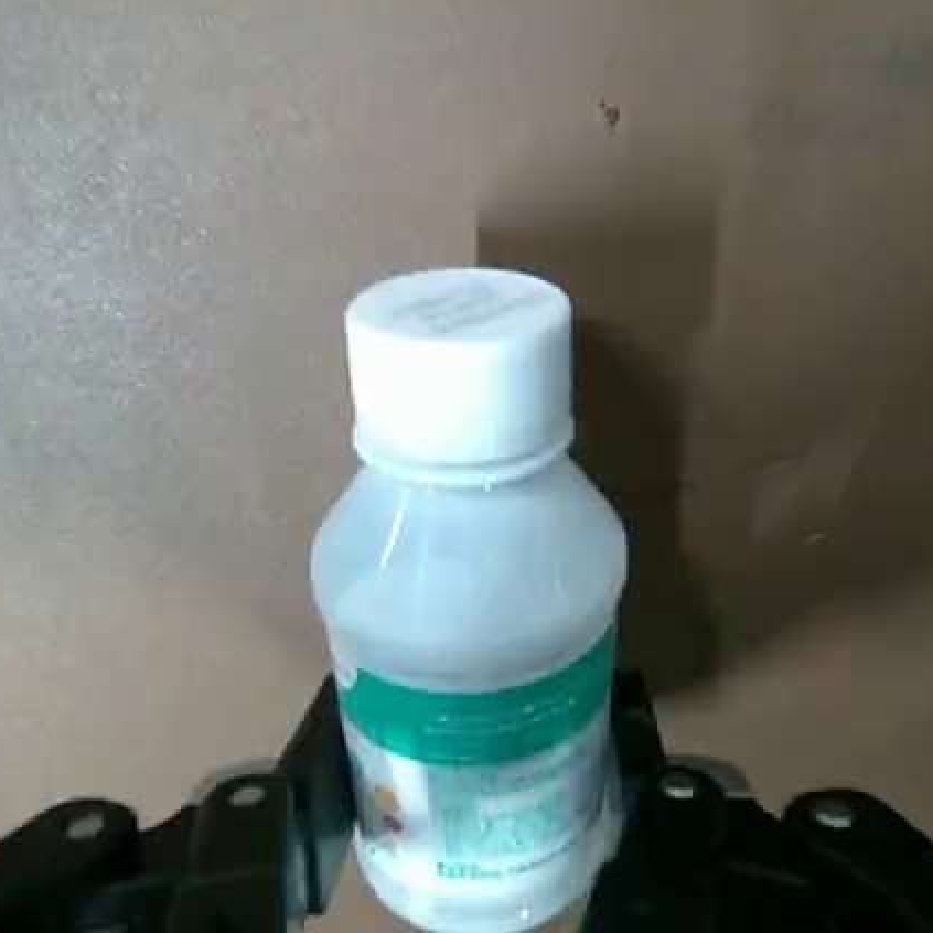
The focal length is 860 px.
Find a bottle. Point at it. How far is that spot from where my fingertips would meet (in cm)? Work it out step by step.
Where the fingertips would meet: at (489, 706), depth: about 15.6 cm
Bottle: at (468, 563), depth: about 10.7 cm
Ahead = object depth - fingertip depth = 10.7 - 15.6 = -4.9 cm
Right of the fingertips: about 0.0 cm
Down from the fingertips: about -3.5 cm
Total distance = sqrt(ahead^2 + right^2 + down^2) = sqrt((-4.9)^2 + 0.0^2 + (-3.5)^2) = 6.0 cm
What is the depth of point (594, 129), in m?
0.12
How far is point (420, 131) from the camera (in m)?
0.12
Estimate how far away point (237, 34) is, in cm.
11.8
